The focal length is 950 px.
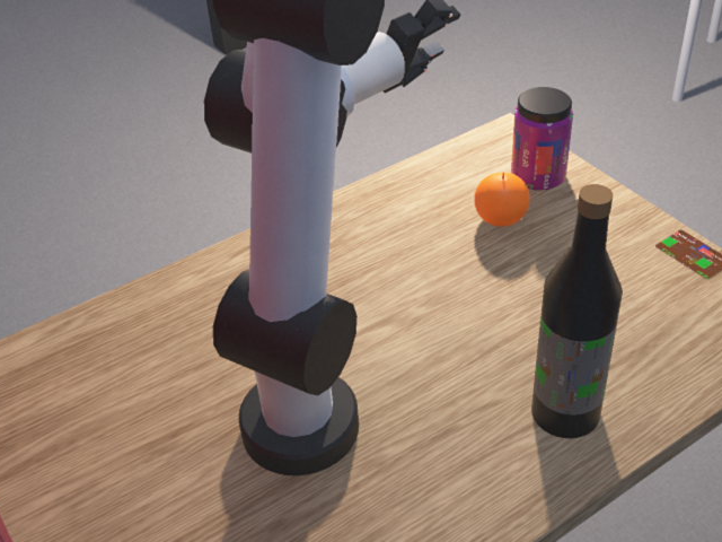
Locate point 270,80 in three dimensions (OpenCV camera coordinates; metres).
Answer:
(-0.075, -0.157, 0.786)

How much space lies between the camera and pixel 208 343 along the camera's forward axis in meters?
1.152

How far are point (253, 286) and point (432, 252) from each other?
1.355ft

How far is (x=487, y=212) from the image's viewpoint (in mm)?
1255

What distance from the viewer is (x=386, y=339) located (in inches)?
44.92

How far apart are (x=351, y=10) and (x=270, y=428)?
1.500 feet

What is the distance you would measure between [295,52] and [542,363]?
1.362ft

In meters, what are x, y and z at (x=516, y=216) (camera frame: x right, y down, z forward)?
(0.207, -0.073, 1.254)

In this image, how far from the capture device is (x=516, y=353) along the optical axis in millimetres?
1111

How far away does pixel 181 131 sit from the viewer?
104.73 inches

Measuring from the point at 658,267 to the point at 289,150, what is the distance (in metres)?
0.608

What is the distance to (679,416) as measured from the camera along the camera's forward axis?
3.374ft

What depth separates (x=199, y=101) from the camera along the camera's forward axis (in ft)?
9.113

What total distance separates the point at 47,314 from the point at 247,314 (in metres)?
1.358

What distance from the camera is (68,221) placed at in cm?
237.7

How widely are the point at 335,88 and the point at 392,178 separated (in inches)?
22.97

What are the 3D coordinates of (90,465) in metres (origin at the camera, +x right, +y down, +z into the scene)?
(-0.289, 0.209, 1.024)

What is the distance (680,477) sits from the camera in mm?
1711
